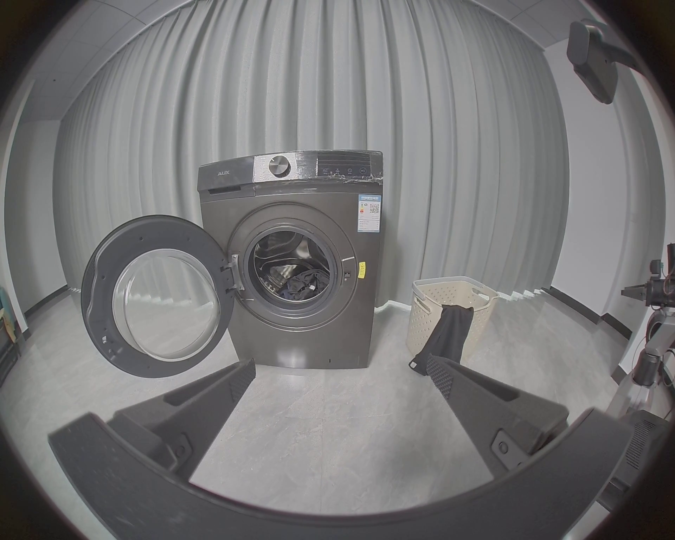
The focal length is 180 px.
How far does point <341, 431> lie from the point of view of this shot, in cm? Around 49.6cm.
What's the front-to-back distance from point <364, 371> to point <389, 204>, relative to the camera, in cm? Around 25.5cm.
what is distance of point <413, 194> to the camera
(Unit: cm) Around 102.3cm.
